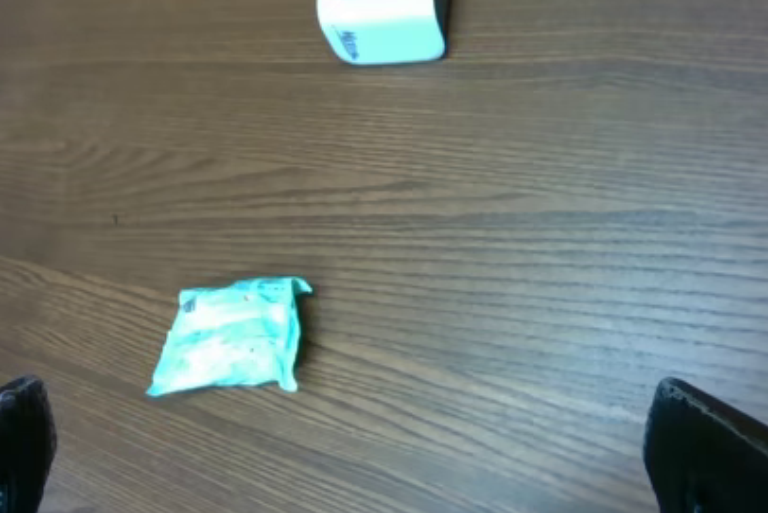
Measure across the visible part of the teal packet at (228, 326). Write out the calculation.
Real span ≈ 6.8 cm
Endpoints: (227, 287), (231, 385)
Span in the image = √((231 − 227)² + (385 − 287)²) = 98 px
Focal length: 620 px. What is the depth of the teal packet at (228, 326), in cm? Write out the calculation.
Depth = focal length × real span ÷ span in the image = 620 × 6.8 ÷ 98 = 43.0 cm
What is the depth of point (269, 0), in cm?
56.1
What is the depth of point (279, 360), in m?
0.399
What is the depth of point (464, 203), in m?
0.420
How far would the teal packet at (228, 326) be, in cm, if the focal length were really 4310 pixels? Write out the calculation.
Depth = focal length × real span ÷ span in the image = 4310 × 6.8 ÷ 98 = 299.1 cm
